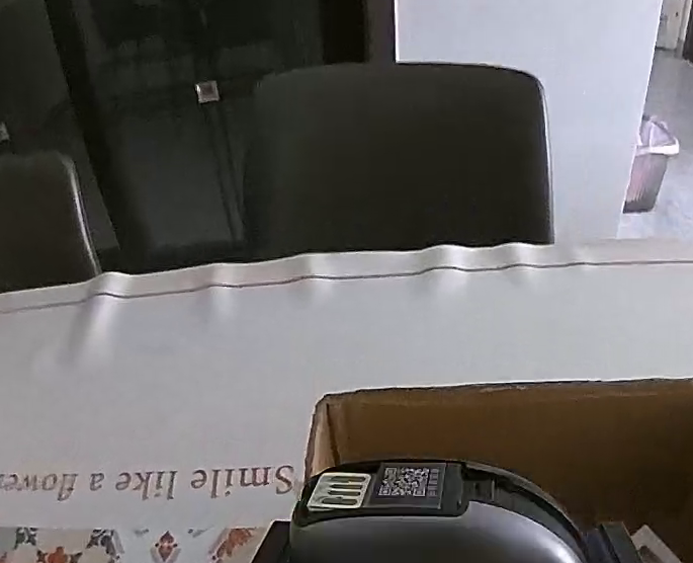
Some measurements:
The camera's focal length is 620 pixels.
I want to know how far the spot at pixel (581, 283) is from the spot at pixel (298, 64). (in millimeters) About 1078 millimeters
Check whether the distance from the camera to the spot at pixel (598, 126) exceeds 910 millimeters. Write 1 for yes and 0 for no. 1
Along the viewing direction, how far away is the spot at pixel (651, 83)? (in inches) About 109.2 inches
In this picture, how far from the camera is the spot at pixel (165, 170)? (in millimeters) About 1633 millimeters
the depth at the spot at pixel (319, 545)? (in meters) About 0.093 meters
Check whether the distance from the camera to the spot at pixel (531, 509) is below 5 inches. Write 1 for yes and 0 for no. 1
